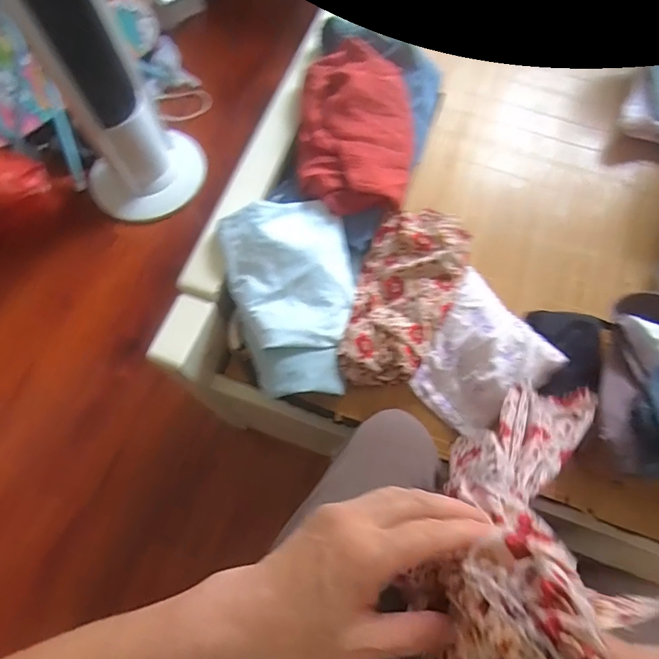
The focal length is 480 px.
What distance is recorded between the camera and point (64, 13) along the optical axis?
0.865 meters

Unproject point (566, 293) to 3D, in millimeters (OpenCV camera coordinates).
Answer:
(348, -53, 700)

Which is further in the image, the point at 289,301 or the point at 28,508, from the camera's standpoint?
the point at 28,508

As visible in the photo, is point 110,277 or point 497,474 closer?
point 497,474

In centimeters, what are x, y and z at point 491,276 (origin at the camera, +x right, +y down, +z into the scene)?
(24.2, -7.8, 71.0)

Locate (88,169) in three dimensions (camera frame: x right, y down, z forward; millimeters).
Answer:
(-635, -420, 1256)

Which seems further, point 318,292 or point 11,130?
point 11,130

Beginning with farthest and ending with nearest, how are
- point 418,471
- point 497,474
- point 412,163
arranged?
1. point 412,163
2. point 418,471
3. point 497,474

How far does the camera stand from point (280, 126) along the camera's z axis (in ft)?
2.373

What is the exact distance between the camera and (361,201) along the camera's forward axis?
0.659m

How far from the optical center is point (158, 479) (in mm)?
1095

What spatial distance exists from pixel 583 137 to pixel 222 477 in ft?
3.486

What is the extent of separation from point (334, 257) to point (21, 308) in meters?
0.908

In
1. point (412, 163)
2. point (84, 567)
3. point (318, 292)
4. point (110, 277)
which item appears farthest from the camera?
point (110, 277)

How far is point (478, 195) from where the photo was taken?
75.8 cm

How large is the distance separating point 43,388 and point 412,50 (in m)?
1.033

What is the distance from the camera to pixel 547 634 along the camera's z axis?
0.652 feet

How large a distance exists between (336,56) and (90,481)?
97.7 cm

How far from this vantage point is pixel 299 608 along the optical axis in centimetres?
25.4

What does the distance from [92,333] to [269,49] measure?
1.043m

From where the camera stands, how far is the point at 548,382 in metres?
0.630

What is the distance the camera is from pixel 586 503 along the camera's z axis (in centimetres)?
60.3

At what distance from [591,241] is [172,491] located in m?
1.005
